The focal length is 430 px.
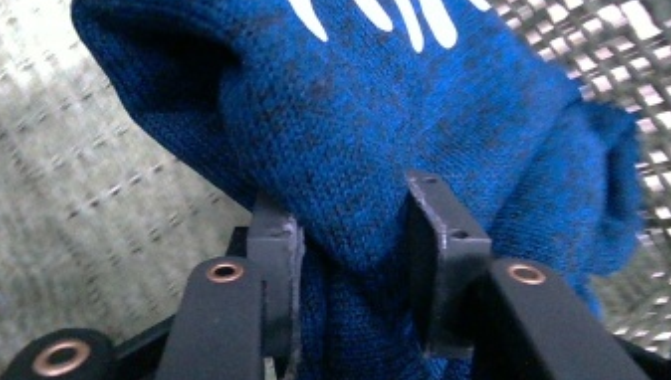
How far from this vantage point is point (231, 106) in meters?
0.084

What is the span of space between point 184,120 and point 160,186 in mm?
117

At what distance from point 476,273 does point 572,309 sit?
0.62 inches

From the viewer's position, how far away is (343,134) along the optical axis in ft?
0.278

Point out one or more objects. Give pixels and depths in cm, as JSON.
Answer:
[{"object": "blue knit garment", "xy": [367, 126], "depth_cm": 8.9}]

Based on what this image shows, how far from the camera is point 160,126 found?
0.094 meters

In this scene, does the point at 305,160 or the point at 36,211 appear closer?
the point at 305,160

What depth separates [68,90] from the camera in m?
0.197

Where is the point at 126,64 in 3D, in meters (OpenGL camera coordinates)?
(-0.043, 0.026, -0.086)

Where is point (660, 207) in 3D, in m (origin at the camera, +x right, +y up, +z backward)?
(0.162, -0.009, -0.225)

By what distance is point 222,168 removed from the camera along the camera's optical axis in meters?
0.098

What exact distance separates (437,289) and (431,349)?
0.041 feet

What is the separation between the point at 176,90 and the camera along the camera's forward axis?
9.1cm

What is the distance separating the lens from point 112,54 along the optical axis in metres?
0.085

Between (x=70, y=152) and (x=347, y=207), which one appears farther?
(x=70, y=152)

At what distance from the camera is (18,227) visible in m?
0.155
